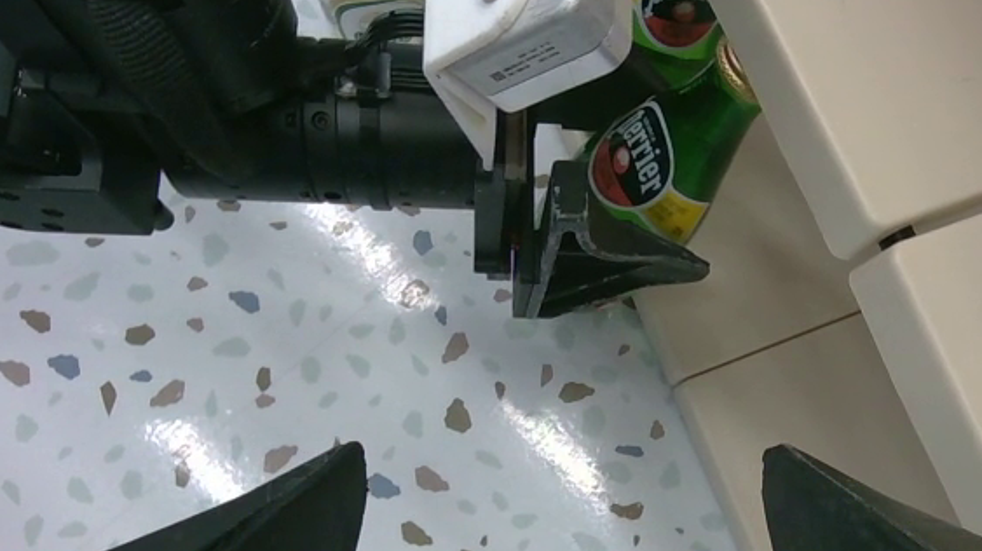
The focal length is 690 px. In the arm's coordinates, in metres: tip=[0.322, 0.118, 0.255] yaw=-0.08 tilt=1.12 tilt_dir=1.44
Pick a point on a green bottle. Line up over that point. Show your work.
Green bottle: at (661, 159)
Spot straight below the gripper: (527, 515)
Offset right in the picture ≈ 0.044 m
Offset up in the picture ≈ 0.124 m
Picture right, in the arm's axes = (cos(yaw), sin(yaw)) = (cos(-0.08), sin(-0.08)) = (0.997, -0.080)
Picture up, in the arm's axes = (-sin(yaw), cos(yaw)) = (0.080, 0.997)
Move = offset right * picture right + offset up * picture up = 0.044 * (0.997, -0.080) + 0.124 * (0.080, 0.997) = (0.054, 0.120) m
Goal = tip + move = (0.322, 0.118) + (0.054, 0.120) = (0.376, 0.238) m
Length of the move = sqrt(0.054^2 + 0.120^2) = 0.132 m
Lined up to begin with (within 0.02 m)? 0.132 >= 0.02, so no
